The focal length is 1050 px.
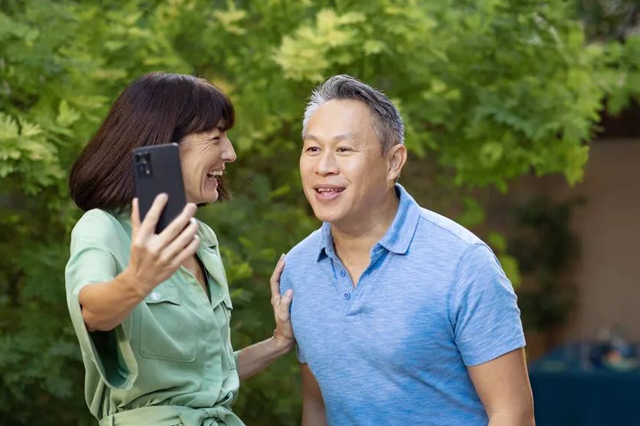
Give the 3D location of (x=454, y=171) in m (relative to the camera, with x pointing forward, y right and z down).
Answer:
(4.39, 0.57, -0.18)

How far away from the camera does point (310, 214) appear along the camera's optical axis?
3671mm

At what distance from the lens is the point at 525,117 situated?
3.42 m

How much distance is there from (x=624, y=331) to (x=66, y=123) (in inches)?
265

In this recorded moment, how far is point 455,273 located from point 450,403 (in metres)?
0.23

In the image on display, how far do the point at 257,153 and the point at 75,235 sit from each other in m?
2.16

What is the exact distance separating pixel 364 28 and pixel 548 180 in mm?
5906

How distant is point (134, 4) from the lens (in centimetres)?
335

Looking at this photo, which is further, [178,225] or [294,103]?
[294,103]

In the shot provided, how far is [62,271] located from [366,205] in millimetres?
1569

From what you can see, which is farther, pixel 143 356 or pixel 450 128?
pixel 450 128

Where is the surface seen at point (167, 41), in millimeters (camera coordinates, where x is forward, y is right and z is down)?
(3336, -484, -543)

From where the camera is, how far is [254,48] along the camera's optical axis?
343 cm

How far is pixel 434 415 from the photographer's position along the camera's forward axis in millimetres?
1783

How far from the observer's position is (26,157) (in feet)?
9.02

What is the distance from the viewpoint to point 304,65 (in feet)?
9.99

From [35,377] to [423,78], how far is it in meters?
1.50

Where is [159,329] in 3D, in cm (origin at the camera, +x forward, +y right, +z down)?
(164, -25, 18)

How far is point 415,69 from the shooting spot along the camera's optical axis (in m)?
3.31

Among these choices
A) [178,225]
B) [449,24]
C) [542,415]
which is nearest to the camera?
[178,225]

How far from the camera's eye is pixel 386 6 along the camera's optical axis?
3.17 m

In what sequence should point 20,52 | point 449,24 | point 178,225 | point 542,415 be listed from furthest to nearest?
point 542,415
point 449,24
point 20,52
point 178,225

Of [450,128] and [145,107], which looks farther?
[450,128]
